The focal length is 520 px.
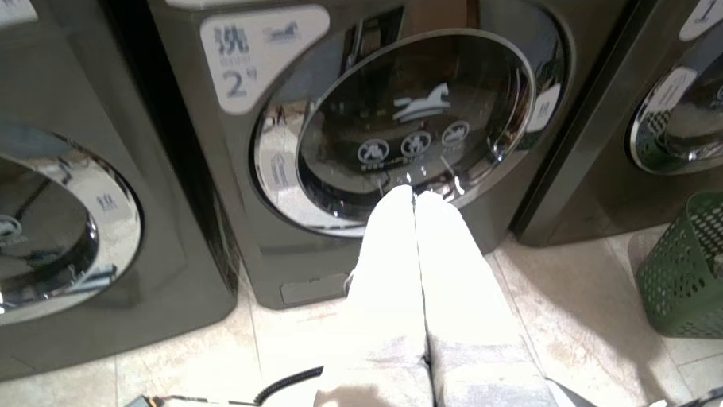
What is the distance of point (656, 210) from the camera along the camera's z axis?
135.9 centimetres

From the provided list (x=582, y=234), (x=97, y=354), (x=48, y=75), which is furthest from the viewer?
(x=582, y=234)

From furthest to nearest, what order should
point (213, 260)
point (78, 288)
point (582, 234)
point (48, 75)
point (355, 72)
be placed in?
point (582, 234), point (213, 260), point (78, 288), point (355, 72), point (48, 75)

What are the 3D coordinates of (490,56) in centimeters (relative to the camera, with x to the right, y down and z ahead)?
(19.0, -21.8, 78.6)

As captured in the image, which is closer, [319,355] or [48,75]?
[48,75]

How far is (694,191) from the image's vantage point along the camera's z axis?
1.316 m

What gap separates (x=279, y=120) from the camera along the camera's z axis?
75.5cm

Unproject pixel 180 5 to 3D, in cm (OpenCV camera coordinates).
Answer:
(-19.5, -21.2, 57.6)

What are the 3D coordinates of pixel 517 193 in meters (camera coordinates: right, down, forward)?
(0.346, -0.022, 1.160)

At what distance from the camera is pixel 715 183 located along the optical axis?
1.317 metres

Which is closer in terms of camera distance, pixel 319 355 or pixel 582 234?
pixel 319 355

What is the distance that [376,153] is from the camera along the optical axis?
2.923ft

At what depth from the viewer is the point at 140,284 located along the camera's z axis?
101.4cm

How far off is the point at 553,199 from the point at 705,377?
0.620 meters

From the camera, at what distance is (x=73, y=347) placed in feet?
3.678

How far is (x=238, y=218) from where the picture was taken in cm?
93.9

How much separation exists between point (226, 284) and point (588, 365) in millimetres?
906

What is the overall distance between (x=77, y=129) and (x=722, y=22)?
0.965m

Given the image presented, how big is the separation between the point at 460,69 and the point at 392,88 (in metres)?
0.106

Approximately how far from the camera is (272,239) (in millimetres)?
1011

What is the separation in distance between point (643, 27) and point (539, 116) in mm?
206

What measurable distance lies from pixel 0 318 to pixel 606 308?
1.361 metres
